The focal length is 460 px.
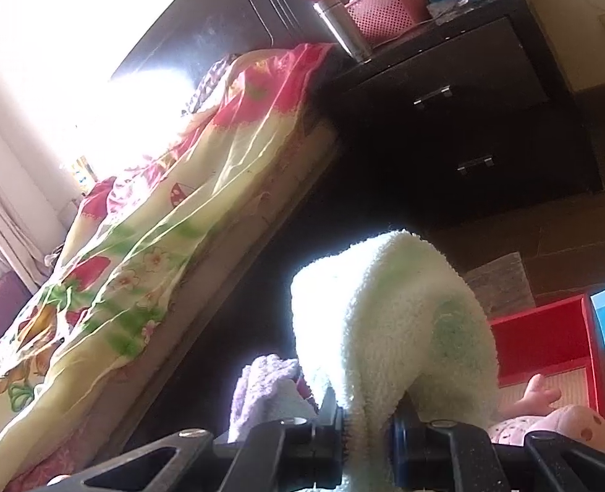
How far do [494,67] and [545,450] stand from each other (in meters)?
0.92

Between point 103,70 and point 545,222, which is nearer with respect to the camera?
point 545,222

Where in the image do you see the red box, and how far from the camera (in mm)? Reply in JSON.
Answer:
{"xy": [550, 337], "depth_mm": 318}

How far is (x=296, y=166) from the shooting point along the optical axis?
0.99 m

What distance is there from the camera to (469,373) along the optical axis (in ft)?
0.39

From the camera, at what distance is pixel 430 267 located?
0.13 m

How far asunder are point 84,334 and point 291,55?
2.817ft

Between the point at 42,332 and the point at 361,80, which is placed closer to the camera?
the point at 42,332

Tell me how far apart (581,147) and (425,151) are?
1.184 ft

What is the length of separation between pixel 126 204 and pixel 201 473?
5.070ft

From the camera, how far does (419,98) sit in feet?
3.15

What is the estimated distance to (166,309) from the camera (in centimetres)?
67.3

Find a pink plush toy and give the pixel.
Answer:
(563, 424)

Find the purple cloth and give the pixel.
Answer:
(260, 390)

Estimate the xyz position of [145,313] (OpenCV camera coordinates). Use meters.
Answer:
(-0.238, 0.095, 0.662)

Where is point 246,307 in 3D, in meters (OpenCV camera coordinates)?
(-0.100, 0.108, 0.817)

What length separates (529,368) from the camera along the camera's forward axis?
34.2 centimetres

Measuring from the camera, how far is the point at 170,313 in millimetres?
696

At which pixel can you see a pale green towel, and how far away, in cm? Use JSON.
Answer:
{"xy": [396, 334], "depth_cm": 11.2}

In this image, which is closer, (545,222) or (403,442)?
(403,442)

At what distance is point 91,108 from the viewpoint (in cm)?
211.3
